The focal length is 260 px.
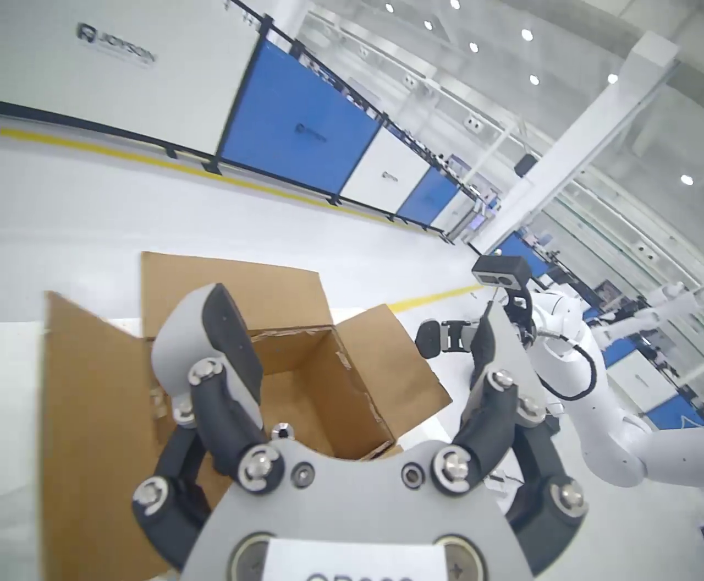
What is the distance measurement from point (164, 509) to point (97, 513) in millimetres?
177

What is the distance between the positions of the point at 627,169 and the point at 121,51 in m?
6.938

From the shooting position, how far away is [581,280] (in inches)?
216.19

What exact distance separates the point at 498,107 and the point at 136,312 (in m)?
6.885

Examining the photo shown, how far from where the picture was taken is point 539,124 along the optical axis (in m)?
5.048

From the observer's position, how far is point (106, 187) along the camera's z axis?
1.416 meters

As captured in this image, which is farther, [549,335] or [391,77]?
[391,77]

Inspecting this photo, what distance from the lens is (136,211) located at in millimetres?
1430

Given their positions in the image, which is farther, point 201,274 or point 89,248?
point 89,248

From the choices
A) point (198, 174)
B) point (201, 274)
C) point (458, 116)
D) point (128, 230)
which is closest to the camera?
point (201, 274)

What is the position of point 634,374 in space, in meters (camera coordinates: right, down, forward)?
(4.944, 1.494, 4.291)

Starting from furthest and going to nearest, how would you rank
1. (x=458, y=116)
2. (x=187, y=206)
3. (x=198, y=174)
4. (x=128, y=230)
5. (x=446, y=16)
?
1. (x=458, y=116)
2. (x=446, y=16)
3. (x=198, y=174)
4. (x=187, y=206)
5. (x=128, y=230)

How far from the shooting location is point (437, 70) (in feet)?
16.947

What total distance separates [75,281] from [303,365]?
3.757ft

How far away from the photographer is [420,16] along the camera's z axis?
180.69 inches

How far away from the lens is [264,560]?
2.00 inches

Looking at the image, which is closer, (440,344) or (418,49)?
(440,344)

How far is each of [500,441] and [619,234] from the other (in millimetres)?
6902

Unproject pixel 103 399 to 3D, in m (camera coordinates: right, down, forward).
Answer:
(-0.211, 0.090, 0.204)

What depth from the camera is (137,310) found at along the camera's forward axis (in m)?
1.082

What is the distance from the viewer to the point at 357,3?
4.551 m

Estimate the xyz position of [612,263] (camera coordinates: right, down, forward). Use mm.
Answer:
(5097, -558, 4960)

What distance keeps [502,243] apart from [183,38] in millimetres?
6183
